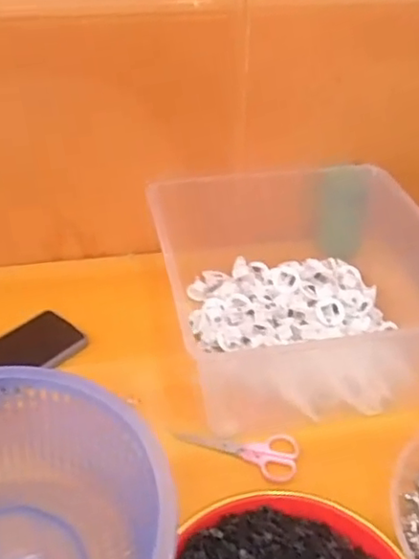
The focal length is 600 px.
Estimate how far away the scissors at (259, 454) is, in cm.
59.3
